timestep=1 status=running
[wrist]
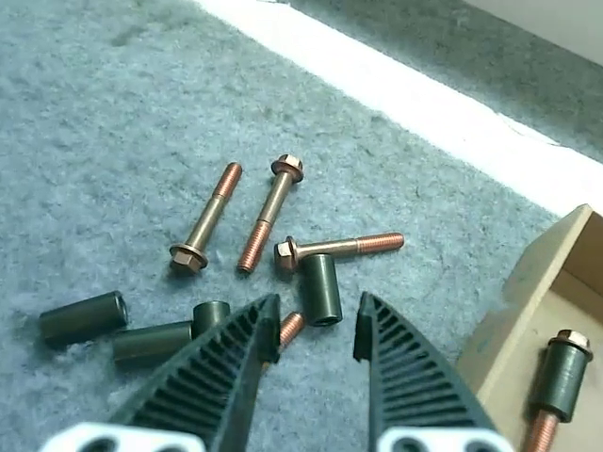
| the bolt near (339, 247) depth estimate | 237 millimeters |
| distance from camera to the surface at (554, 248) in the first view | 209 millimeters |
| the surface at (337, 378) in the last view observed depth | 211 millimeters |
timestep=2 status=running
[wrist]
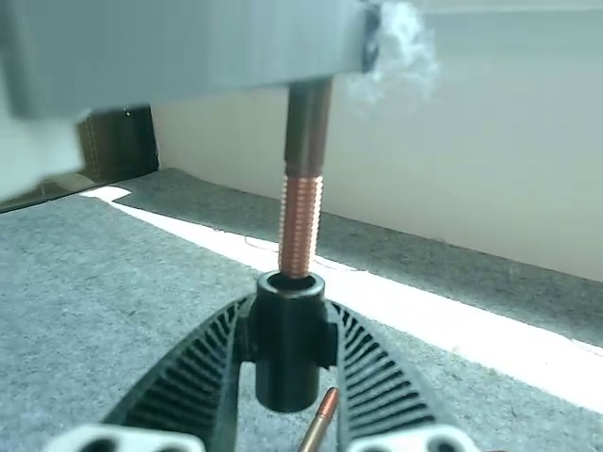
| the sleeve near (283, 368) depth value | 113 millimeters |
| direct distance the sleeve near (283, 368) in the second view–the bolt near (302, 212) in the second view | 42 millimeters |
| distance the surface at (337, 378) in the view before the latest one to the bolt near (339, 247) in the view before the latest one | 69 millimeters |
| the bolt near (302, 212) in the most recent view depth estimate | 108 millimeters |
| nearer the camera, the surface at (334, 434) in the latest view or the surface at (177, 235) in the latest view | the surface at (334, 434) in the latest view |
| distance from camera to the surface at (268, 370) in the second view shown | 115 millimeters |
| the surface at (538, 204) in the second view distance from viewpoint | 429 millimeters |
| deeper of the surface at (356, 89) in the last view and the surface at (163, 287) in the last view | the surface at (356, 89) in the last view |
